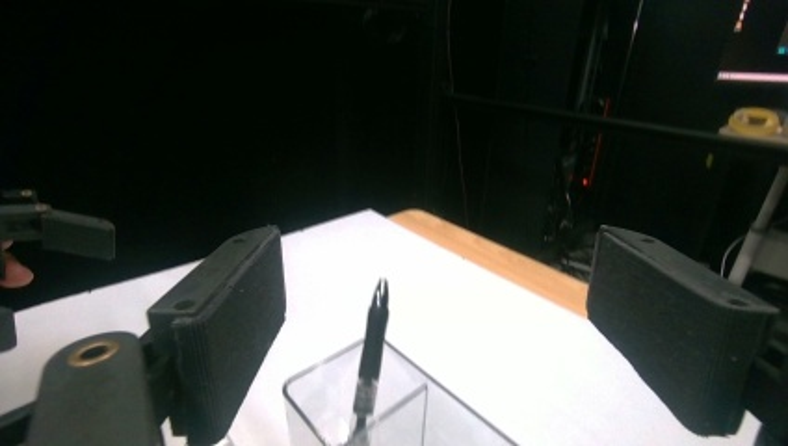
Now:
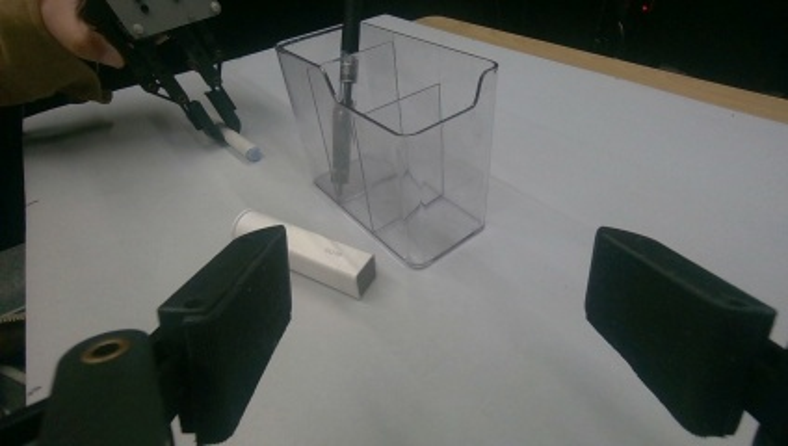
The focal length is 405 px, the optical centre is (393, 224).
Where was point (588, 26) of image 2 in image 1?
[541, 197]
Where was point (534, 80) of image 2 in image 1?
[538, 333]
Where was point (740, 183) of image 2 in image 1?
out of view
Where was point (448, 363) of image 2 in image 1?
out of view
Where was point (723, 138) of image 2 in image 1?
out of view
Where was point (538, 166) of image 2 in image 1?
out of view
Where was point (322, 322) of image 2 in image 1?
out of view
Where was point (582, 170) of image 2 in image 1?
out of view
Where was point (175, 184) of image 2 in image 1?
out of view
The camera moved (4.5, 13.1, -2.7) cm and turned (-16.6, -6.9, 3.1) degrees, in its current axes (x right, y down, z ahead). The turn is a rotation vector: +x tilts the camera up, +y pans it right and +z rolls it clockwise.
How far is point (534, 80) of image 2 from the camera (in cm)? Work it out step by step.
Same point in image 1: (538, 333)
Lens distortion: small
Corrected for the turn = (538, 333) rotated by (16.6, 6.9, -3.1) degrees = (593, 206)
Shift in y = 206 − 80 = 126 px
Pixels from centre = 206 − 224 = -18 px
Depth = (focal length × move down − pixels from centre × move ahead) ÷ shift = (405 × 13.1 − (-18) × (-2.7)) ÷ 126 = (5305.5 − 48.6) ÷ 126 = 5256.9 ÷ 126 = 41.7 cm
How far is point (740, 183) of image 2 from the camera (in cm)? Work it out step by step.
Same point in image 1: out of view, so can't triangulate
Depth by eye ≈ 26.3 cm
